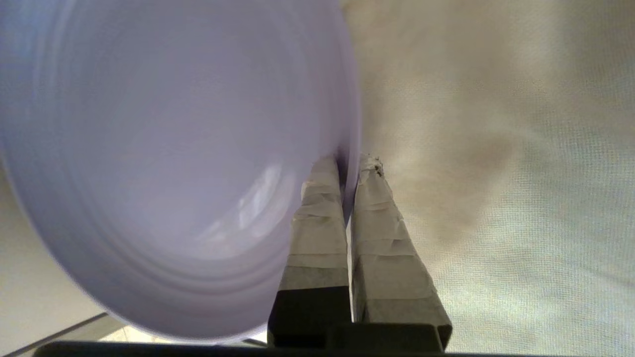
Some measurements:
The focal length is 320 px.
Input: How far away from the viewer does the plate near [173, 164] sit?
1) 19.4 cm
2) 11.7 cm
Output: 1
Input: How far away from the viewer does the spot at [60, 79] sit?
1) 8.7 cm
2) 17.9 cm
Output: 2
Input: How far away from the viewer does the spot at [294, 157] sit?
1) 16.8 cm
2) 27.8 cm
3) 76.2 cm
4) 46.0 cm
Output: 1
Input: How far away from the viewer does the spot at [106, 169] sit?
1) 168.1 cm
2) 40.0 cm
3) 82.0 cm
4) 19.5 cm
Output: 4
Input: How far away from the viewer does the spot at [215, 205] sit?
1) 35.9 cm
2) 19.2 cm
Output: 2
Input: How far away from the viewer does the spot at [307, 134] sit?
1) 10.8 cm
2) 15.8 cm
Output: 2
